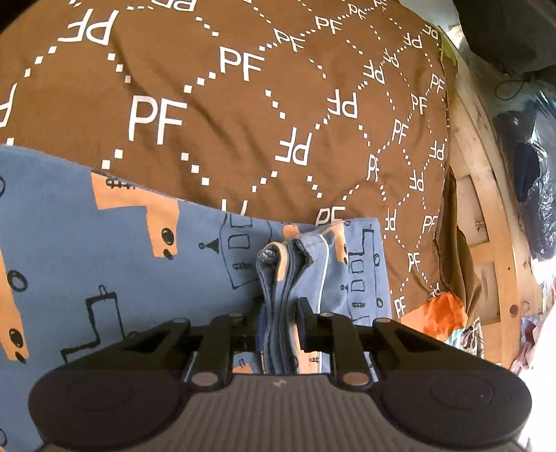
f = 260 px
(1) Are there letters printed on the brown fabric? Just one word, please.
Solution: Yes
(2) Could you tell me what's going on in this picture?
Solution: A black gripper reaches toward a bunched-up piece of blue patterned fabric lying on a brown cloth with white letters and dots, with some wooden framing off to the side.
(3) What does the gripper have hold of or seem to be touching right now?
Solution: It is at a bunched-up fold of the blue patterned fabric.
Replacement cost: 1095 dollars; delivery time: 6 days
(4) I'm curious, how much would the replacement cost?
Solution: The replacement would cost 1095 dollars.
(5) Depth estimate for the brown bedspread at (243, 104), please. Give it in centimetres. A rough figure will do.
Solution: 14 cm.
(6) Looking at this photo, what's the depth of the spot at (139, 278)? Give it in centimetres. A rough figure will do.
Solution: 11 cm.
